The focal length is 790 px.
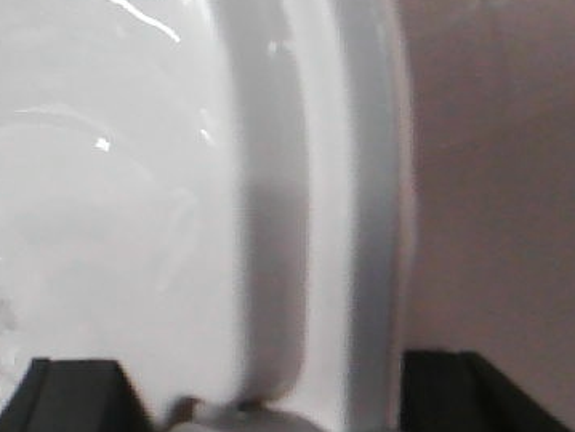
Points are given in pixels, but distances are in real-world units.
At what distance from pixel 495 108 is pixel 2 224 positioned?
0.085 m

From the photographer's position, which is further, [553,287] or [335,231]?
[553,287]

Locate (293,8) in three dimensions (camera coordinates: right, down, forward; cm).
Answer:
(0.1, -2.4, 9.1)

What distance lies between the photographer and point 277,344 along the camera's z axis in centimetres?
9.7

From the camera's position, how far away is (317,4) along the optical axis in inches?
3.55

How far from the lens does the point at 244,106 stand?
0.091 m

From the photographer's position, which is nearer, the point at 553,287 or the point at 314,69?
the point at 314,69

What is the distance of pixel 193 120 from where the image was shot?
0.313 feet

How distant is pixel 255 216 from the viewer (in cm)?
9.4

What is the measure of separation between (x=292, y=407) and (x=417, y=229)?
0.027 metres

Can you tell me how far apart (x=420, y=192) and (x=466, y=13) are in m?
0.025

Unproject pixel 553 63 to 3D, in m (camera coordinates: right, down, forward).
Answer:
(0.040, -0.023, 0.121)

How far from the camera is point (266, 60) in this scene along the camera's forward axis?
9.1 cm

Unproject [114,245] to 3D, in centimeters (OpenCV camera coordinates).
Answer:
(-2.5, 0.4, 11.2)

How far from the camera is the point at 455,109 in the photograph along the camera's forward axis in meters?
0.106

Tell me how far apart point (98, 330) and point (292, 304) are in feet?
0.121

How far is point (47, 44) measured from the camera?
0.112 meters

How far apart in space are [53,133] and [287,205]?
0.142ft

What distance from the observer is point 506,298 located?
0.423ft
